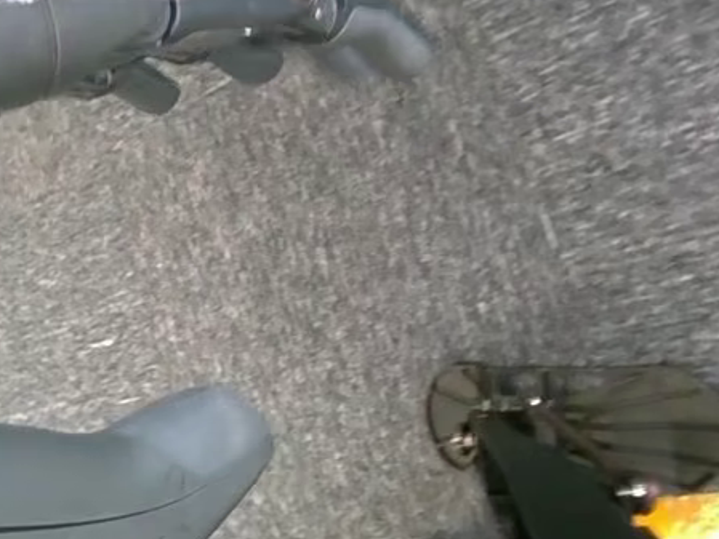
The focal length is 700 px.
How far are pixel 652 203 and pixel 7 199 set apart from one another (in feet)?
2.608

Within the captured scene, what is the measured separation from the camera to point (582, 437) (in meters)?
0.608

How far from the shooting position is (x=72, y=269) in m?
0.870

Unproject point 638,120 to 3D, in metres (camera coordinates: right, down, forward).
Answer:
(0.221, -0.120, 0.582)

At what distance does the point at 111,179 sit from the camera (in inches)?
32.45

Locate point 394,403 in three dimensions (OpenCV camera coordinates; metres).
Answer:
(0.032, 0.132, 0.704)

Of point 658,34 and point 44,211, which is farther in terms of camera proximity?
point 44,211

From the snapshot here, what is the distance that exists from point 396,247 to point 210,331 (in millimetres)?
249

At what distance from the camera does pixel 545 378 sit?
2.055ft

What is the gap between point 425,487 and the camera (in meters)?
0.701

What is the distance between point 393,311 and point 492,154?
6.95 inches

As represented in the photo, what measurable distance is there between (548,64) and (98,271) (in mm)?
578

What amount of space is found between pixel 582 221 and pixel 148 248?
1.588ft

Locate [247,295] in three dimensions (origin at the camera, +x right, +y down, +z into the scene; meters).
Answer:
(-0.125, 0.028, 0.760)

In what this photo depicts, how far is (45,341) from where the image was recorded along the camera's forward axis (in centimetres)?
90.7

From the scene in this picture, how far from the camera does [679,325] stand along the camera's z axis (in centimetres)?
59.2

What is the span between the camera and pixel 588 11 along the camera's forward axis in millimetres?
585

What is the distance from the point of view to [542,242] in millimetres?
626

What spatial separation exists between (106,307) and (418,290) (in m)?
0.415

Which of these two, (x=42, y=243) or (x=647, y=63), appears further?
(x=42, y=243)

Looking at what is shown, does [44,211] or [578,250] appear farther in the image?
[44,211]
